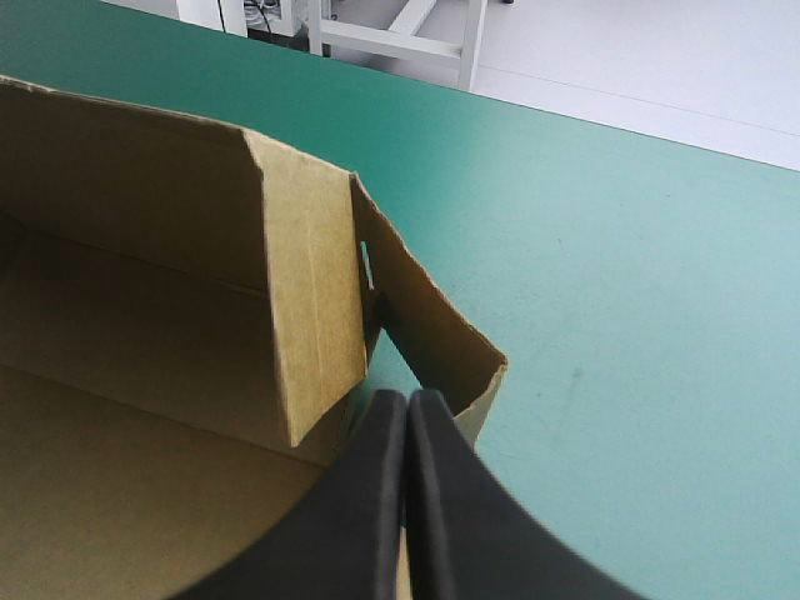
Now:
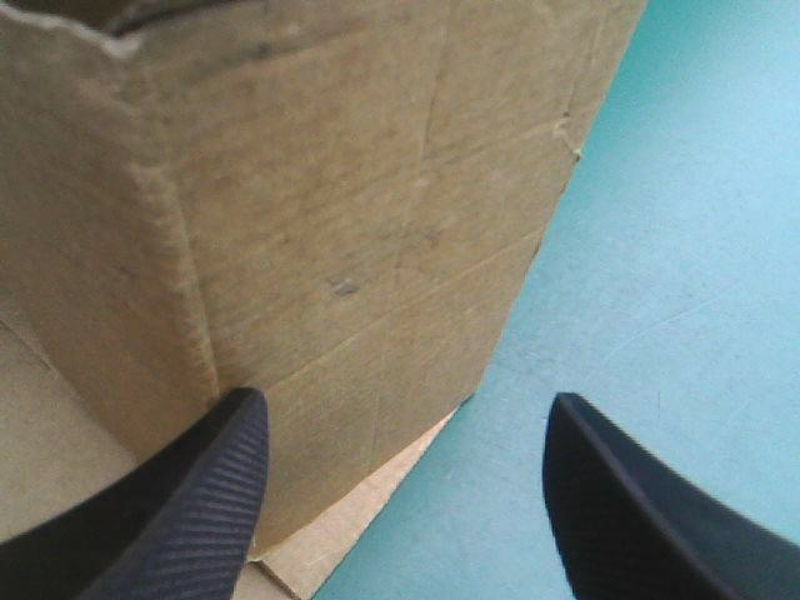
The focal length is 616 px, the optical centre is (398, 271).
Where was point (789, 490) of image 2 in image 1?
[520, 358]
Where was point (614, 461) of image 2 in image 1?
on the gripper
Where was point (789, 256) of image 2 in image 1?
[497, 253]
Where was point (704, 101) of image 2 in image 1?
[436, 186]
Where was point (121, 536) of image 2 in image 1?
on the gripper
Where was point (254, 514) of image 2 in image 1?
on the gripper
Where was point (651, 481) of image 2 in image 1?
on the gripper
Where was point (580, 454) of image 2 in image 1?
on the gripper
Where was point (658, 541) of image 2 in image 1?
on the gripper
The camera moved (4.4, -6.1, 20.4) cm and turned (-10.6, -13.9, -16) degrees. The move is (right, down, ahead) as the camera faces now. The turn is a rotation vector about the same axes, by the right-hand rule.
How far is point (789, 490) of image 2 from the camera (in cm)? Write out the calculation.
Match in image 1: (520, 358)
Lens distortion: small
With the camera's turn undone = (520, 358) rotated by (10.6, 13.9, 16) degrees = (666, 301)
Shift in y = 301 - 490 = -189 px
Pixels from centre = 301 - 271 = 30 px
Depth = (focal length * move down - pixels from centre * move ahead) / shift = (616 * (-6.1) - 30 * 20.4) / (-189) = (-3757.6 - 612) / (-189) = -4369.6 / (-189) = 23.1 cm
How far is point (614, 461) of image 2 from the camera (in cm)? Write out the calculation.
Match in image 1: it moves with the camera, so can't triangulate
Estimated depth ≈ 9.2 cm
